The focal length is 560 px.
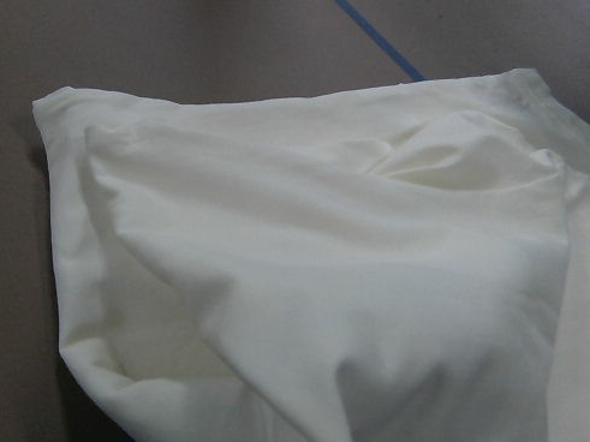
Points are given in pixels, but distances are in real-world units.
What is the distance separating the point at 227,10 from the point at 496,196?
213mm

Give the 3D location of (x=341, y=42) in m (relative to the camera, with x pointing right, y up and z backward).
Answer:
(0.032, 0.121, -0.383)

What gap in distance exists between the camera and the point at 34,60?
0.302m

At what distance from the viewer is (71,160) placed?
25.1 cm

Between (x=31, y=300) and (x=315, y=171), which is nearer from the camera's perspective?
(x=31, y=300)

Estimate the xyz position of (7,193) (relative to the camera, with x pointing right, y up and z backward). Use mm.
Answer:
(-131, 12, -248)

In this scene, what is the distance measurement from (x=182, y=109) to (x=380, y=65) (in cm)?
15.1

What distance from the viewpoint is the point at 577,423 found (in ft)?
0.796

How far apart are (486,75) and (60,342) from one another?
33.2 cm

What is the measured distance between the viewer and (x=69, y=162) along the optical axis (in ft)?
0.822

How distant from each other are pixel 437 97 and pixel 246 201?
6.54 inches

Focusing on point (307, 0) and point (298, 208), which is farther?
point (307, 0)

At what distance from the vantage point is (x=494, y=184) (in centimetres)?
29.9

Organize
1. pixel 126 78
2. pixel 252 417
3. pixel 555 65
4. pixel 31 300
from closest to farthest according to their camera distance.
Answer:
pixel 252 417 → pixel 31 300 → pixel 126 78 → pixel 555 65

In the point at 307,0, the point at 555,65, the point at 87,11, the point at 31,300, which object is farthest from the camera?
the point at 555,65

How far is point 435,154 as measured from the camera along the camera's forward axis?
0.984ft

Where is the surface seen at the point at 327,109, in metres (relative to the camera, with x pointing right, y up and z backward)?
(0.018, 0.063, -0.319)

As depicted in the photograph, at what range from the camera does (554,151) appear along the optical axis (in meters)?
0.353

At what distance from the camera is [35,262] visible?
0.760ft

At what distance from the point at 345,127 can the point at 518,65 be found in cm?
18.2

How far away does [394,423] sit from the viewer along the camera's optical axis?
7.49 inches

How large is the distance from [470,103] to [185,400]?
0.855 feet

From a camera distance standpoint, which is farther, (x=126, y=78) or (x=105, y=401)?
(x=126, y=78)
